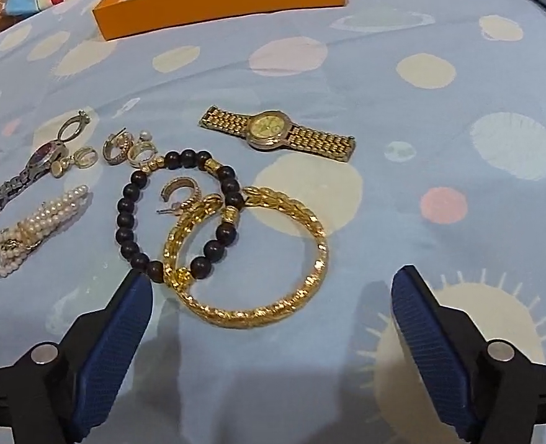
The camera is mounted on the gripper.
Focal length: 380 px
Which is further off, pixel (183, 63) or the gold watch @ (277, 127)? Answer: Pixel (183, 63)
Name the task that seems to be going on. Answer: Picking up or sorting jewelry
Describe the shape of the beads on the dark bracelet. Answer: Round, like small balls
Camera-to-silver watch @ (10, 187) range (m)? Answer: 0.190 metres
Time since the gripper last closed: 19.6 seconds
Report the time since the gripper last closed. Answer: 19.6 seconds
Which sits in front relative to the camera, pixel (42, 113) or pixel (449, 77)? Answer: Pixel (449, 77)
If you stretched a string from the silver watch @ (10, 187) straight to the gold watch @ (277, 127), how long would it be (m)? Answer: 0.161 metres
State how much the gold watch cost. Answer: Can't tell from the photo
